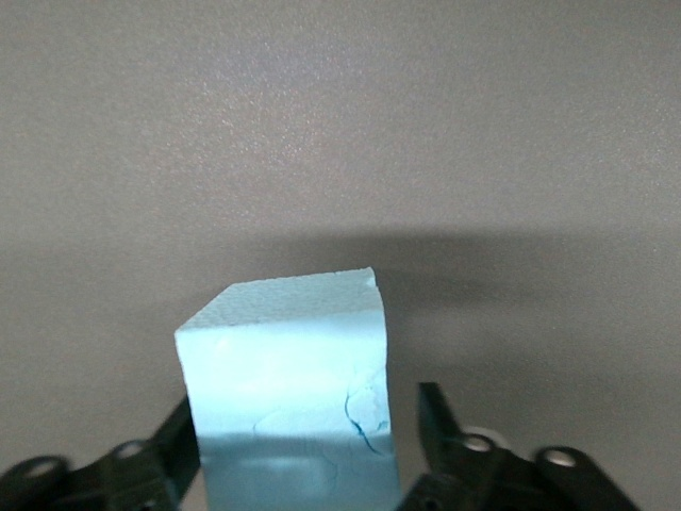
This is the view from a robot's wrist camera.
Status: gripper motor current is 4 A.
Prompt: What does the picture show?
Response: A pale blue block with a cracked face sits between two black gripper fingers in front of a plain grey surface.

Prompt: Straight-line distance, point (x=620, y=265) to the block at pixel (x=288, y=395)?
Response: Roughly 14.0 cm.

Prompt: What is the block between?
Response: Two black gripper fingers

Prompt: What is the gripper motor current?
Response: The gripper motor current is 4 A.

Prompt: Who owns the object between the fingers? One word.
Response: Unknown

